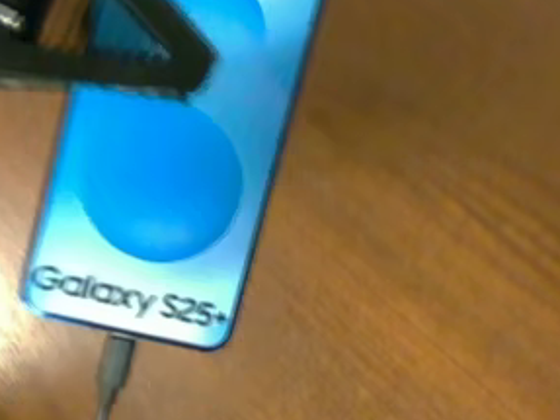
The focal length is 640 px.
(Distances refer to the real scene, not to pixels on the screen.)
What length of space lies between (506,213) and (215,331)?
21.3 centimetres

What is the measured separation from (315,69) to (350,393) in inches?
8.76

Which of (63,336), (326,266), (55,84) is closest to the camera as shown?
(55,84)

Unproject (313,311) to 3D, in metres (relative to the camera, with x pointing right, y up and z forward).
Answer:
(0.020, -0.061, 0.375)

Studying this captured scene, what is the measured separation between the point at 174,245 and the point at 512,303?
211 millimetres

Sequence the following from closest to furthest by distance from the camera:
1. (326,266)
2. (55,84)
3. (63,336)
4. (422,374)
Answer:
(55,84) → (422,374) → (326,266) → (63,336)

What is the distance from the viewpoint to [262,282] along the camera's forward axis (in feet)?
1.286

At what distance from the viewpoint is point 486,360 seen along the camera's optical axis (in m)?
0.338

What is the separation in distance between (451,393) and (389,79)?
208mm

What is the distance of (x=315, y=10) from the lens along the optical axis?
0.748 ft

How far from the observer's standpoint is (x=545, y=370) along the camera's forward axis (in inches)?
12.92

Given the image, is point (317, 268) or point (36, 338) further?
point (36, 338)

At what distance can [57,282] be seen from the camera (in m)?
0.215

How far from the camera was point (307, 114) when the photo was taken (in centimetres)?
43.4

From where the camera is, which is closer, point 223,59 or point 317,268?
point 223,59

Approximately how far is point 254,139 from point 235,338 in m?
0.188

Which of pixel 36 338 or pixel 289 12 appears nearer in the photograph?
pixel 289 12

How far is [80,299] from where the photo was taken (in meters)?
0.217

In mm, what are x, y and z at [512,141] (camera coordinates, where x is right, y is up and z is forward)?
(140, 40, 386)

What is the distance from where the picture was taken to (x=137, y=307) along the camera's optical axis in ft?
0.727

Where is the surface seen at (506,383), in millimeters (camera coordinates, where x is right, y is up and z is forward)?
(120, -92, 331)

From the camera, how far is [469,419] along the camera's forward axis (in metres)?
0.328

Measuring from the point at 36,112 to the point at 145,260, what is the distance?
332mm
